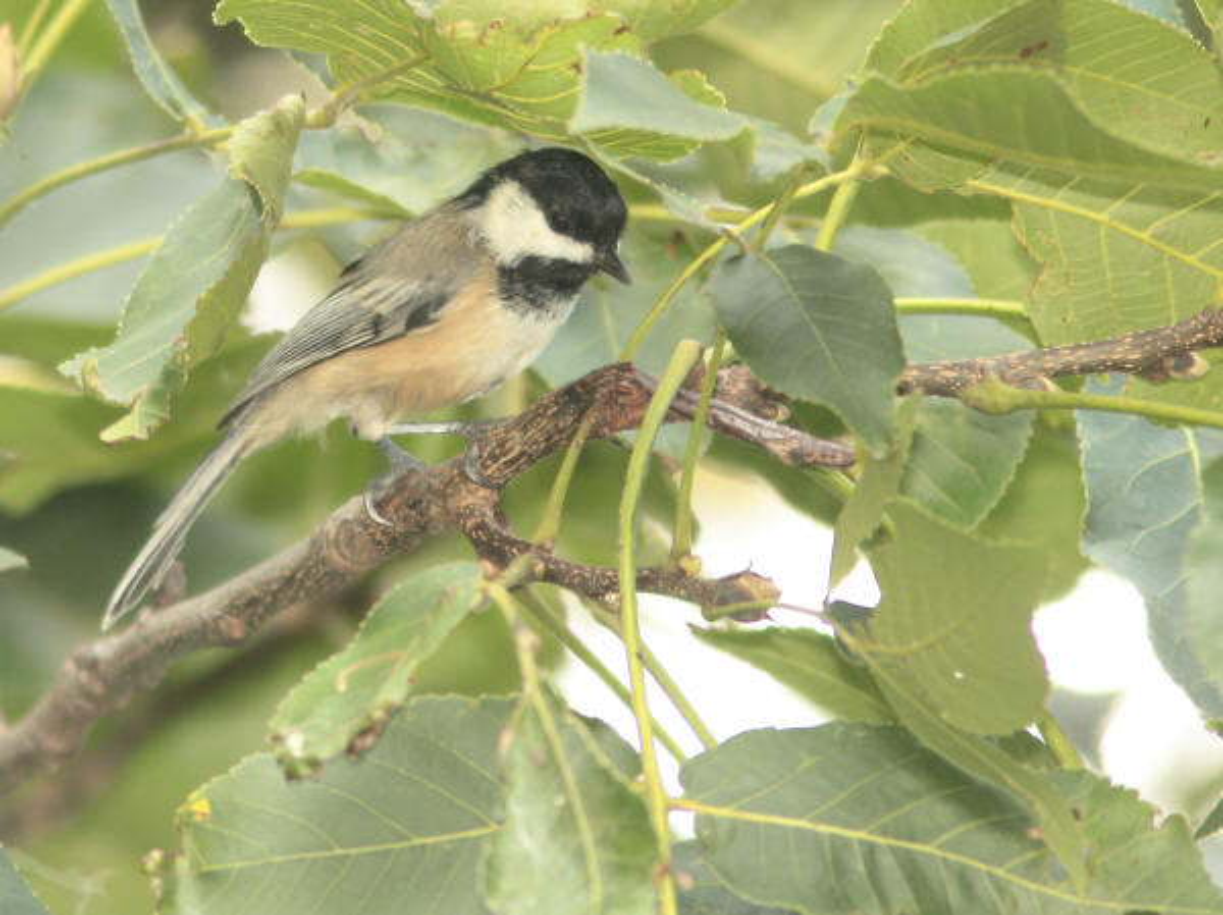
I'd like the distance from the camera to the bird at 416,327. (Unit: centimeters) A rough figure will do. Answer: About 44 centimeters.
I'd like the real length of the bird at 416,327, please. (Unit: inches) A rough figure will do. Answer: About 5 inches.
